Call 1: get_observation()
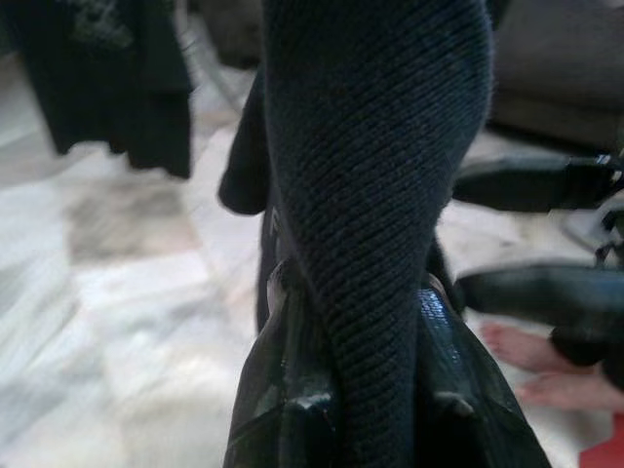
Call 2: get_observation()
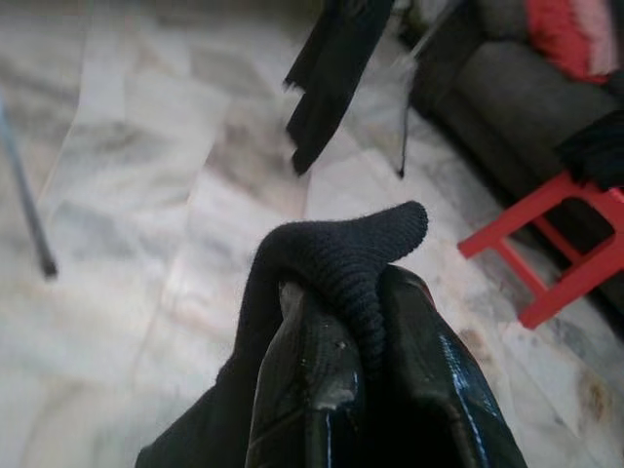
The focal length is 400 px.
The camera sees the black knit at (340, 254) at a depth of 3 in.
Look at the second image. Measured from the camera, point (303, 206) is 43 in away.
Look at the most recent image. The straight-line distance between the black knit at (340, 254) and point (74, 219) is 37 in.
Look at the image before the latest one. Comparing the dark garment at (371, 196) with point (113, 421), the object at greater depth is point (113, 421).
